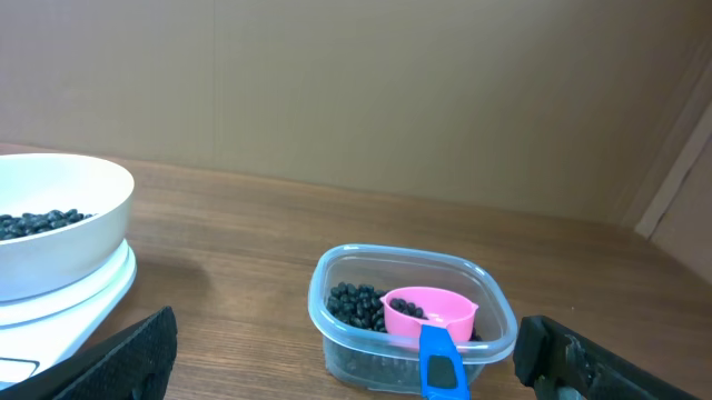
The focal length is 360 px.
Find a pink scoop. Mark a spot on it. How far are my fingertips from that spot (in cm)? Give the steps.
Where the fingertips would meet: at (351, 331), depth: about 9.5 cm
Pink scoop: at (448, 309), depth: about 31.2 cm
Ahead = object depth - fingertip depth = 31.2 - 9.5 = 21.7 cm
Right of the fingertips: about 8.4 cm
Down from the fingertips: about 6.1 cm
Straight-line distance = sqrt(ahead^2 + right^2 + down^2) = sqrt(21.7^2 + 8.4^2 + 6.1^2) = 24.1 cm
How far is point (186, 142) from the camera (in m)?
0.611
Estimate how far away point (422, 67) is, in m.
0.555
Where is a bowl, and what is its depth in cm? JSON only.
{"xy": [62, 182], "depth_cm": 35.8}
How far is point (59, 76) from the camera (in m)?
0.567
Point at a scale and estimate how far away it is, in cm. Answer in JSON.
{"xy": [50, 320], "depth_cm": 27.3}
